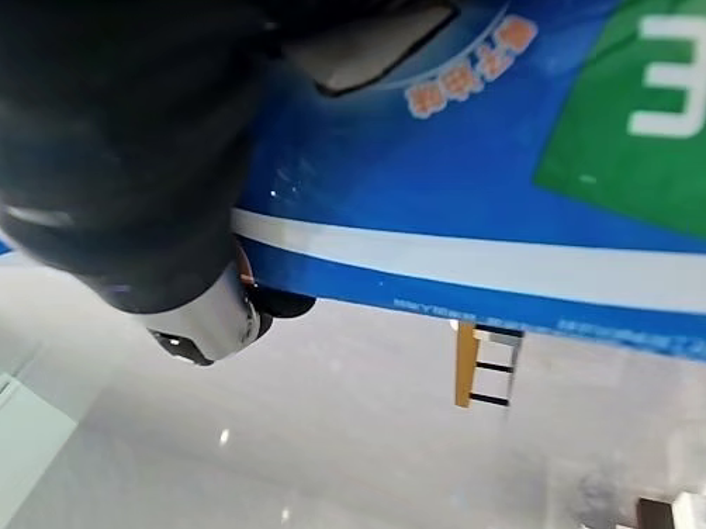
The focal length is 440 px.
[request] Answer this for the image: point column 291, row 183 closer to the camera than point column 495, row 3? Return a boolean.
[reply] false
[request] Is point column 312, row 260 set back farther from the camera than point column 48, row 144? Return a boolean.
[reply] true
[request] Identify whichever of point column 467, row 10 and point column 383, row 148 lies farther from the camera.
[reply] point column 383, row 148
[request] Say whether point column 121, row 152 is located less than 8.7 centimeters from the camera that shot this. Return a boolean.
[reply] true
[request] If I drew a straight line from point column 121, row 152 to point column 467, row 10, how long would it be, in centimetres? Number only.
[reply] 5.9
